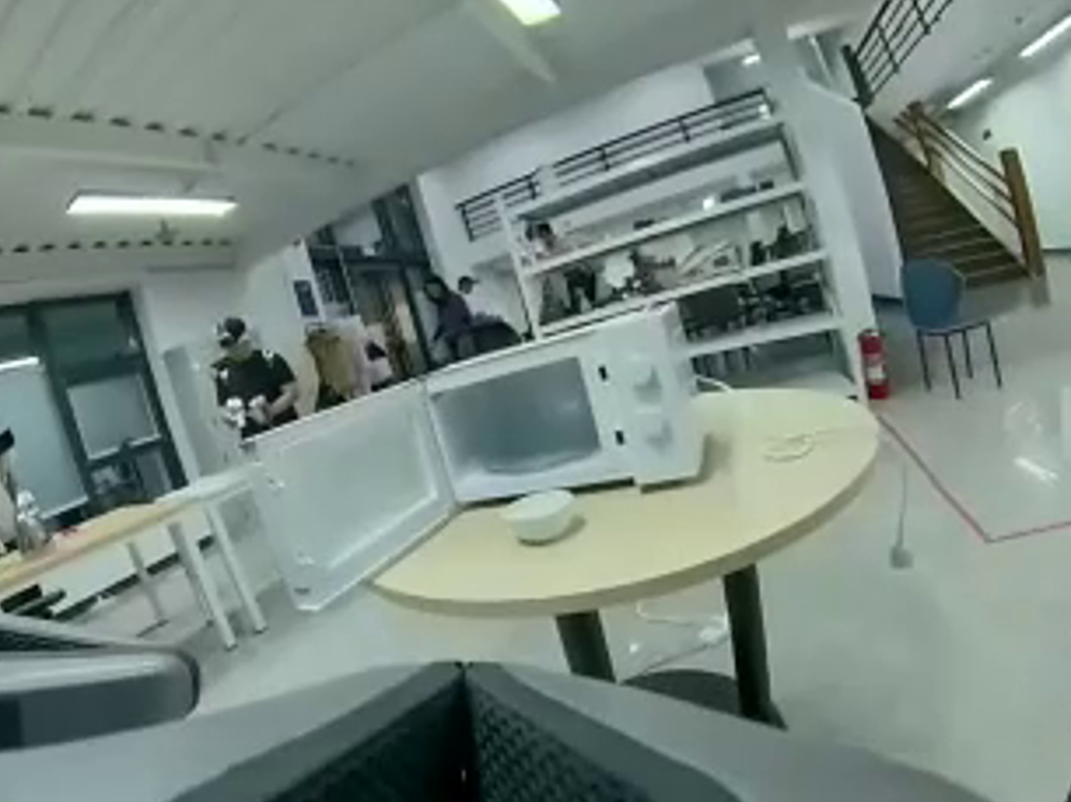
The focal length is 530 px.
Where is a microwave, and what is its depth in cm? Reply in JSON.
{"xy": [586, 408], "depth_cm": 84.0}
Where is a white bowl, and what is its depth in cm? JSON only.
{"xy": [537, 520], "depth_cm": 69.8}
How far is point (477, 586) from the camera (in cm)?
63.7
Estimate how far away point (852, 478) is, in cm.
57.8
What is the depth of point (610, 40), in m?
3.28
